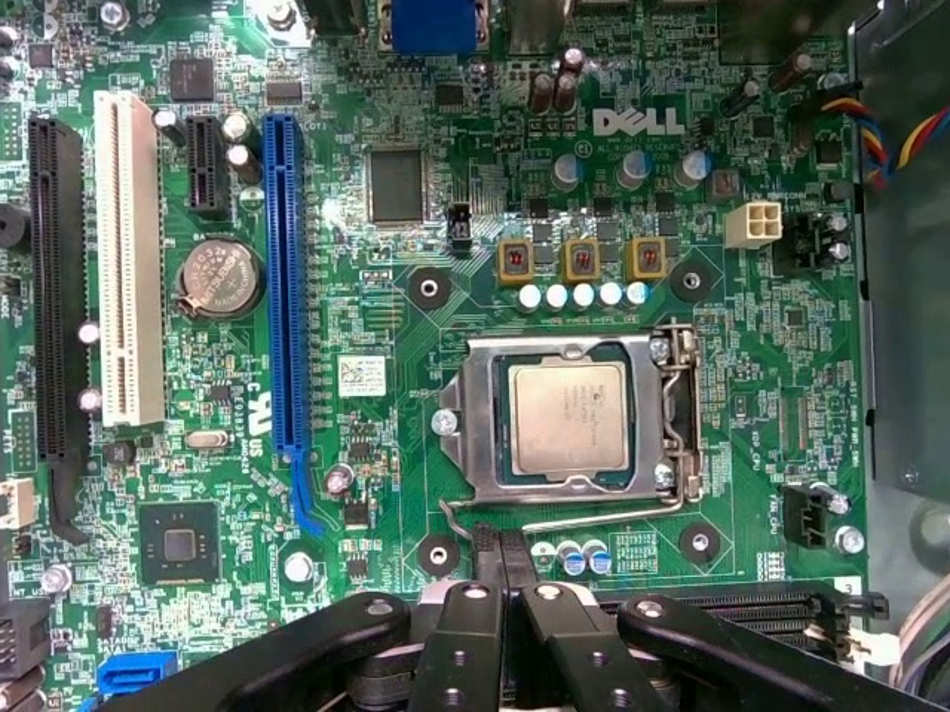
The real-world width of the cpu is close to 32 millimetres.
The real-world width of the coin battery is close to 23 millimetres.
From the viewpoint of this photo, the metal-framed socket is 164 millimetres away.
